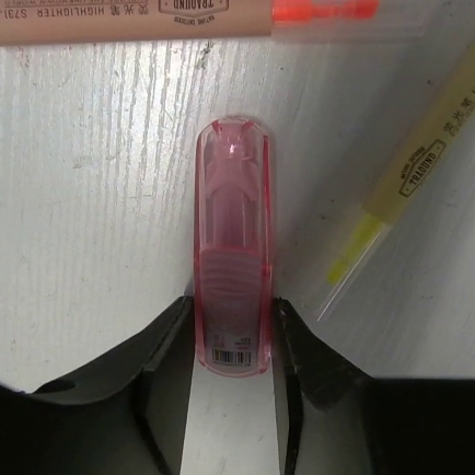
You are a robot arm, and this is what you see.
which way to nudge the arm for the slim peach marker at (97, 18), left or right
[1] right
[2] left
[2] left
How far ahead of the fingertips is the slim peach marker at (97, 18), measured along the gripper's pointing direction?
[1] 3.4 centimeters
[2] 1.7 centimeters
[1] 3.4 centimeters
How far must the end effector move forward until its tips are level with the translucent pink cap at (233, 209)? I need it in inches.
0.3 inches
